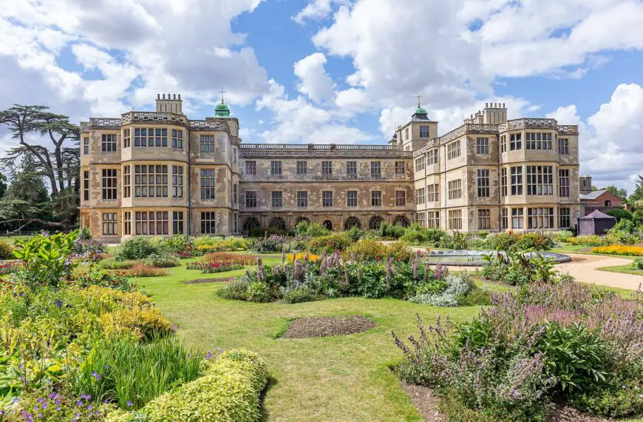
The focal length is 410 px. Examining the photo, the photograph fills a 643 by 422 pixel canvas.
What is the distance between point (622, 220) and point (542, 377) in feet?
101

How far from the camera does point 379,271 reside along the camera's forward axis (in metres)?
10.9

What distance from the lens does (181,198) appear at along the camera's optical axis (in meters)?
27.3

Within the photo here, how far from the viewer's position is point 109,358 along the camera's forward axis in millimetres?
4211

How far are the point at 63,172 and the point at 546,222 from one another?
43.4 meters

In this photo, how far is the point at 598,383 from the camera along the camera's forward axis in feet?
15.0

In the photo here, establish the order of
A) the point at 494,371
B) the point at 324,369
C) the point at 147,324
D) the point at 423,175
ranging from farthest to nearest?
the point at 423,175 → the point at 147,324 → the point at 324,369 → the point at 494,371

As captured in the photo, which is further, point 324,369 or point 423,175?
point 423,175

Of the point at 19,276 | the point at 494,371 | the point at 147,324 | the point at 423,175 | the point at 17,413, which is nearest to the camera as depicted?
the point at 17,413

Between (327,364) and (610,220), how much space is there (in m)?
31.7

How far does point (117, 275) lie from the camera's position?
10.8 m

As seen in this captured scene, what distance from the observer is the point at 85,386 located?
153 inches

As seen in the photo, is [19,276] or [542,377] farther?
[19,276]

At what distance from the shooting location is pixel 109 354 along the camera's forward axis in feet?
14.2

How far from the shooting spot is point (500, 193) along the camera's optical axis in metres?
30.9

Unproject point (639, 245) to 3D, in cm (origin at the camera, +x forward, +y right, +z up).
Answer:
(2123, 1662, -180)

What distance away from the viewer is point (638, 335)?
5004 millimetres

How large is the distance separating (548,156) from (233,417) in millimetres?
31321

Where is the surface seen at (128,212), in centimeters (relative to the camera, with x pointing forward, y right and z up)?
(2673, -1266, -12)

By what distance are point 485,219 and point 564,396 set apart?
93.0 ft

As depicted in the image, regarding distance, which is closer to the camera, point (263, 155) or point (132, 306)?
point (132, 306)

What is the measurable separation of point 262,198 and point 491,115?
21.7 m

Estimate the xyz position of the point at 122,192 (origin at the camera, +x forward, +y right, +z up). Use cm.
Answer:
(2700, -1323, 125)
